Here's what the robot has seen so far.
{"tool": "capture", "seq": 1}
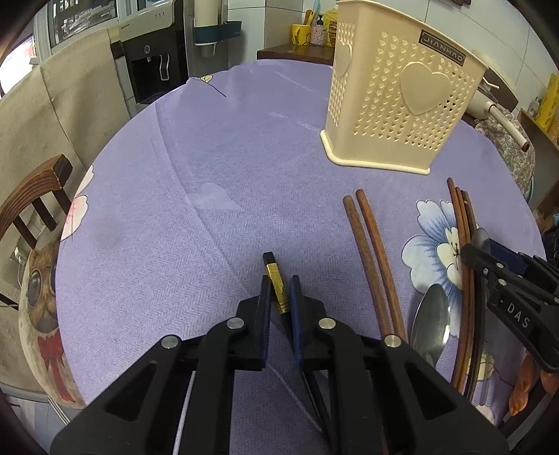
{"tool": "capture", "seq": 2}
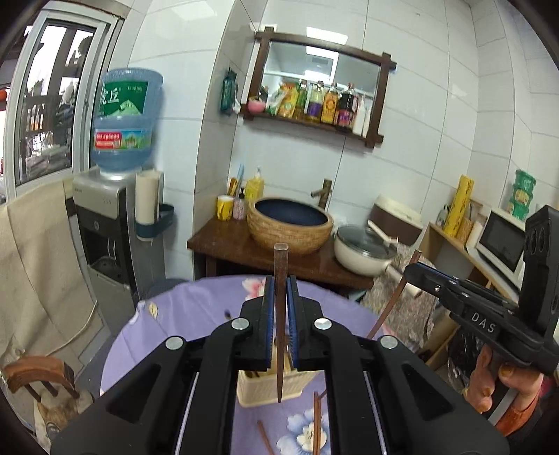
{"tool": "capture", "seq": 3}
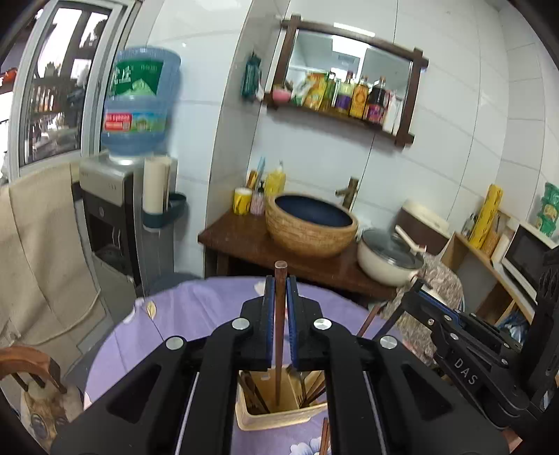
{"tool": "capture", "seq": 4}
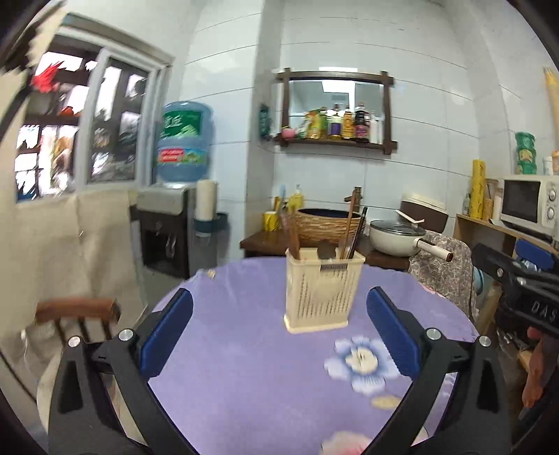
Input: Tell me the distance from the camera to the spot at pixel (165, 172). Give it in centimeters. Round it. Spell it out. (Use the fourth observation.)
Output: eighty-six centimetres
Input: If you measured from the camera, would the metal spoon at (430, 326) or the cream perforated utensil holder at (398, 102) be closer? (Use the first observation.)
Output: the metal spoon
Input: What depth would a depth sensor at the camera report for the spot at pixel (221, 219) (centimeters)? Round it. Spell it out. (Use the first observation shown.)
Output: fifteen centimetres
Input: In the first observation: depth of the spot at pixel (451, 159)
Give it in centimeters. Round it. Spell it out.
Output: twenty-three centimetres
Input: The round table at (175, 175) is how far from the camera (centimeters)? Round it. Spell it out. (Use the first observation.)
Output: eighteen centimetres
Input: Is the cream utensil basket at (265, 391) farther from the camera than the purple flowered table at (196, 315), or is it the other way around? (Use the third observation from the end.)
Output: the purple flowered table
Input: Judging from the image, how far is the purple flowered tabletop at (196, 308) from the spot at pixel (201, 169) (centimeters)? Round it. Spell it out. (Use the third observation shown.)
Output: fifty centimetres
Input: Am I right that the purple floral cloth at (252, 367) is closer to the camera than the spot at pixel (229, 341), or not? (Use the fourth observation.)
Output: yep
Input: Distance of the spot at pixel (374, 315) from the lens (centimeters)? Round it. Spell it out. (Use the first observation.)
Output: twelve centimetres
